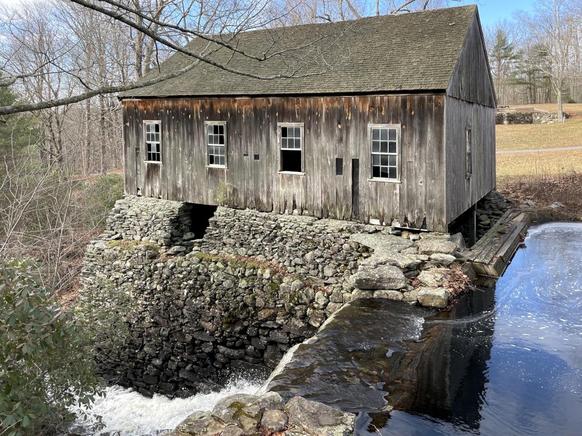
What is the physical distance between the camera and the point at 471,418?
5855 mm

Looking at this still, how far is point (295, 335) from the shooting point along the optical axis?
12.1m

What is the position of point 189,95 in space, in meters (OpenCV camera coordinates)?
(-3.04, -3.69, 15.65)

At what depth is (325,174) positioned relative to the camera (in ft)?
44.9

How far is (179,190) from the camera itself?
16.6 metres

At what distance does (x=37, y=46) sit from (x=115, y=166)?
12275 millimetres

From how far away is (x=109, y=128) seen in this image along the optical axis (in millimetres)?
26719

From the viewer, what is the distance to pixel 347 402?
6125 mm

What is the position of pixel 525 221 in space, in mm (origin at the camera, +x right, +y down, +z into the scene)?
(7758, 122, 17266)

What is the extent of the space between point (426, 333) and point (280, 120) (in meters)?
7.83

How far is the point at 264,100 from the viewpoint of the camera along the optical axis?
47.3 feet

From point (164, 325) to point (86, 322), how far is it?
5804 mm

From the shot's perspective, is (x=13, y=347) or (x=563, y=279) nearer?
(x=13, y=347)

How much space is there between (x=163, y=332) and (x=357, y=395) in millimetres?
8578

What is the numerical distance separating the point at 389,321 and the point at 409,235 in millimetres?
4145

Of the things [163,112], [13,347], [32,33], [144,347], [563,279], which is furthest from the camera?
[163,112]

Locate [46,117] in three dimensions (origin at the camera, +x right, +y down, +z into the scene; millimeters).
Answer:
(-12060, -4945, 25719)

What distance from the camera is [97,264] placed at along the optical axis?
17031mm

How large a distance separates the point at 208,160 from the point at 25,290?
10.6 meters

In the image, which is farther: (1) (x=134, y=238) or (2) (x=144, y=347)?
(1) (x=134, y=238)

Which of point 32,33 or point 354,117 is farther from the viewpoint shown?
point 354,117

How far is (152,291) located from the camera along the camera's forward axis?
1545cm

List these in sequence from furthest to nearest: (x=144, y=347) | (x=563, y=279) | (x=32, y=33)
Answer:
(x=144, y=347), (x=563, y=279), (x=32, y=33)
